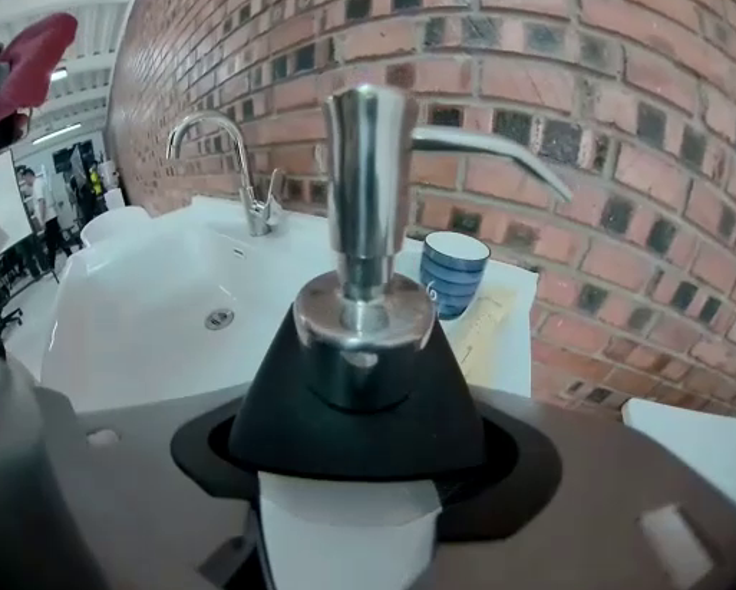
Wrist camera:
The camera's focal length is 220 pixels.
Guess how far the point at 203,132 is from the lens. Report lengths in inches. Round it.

Approximately 19 in.

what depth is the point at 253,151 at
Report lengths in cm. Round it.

Approximately 41 cm.

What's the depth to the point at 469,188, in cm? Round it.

Approximately 26 cm.

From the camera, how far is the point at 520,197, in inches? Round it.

Approximately 9 in.

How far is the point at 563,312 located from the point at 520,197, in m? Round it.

Approximately 0.20 m.

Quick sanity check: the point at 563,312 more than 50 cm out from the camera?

No.

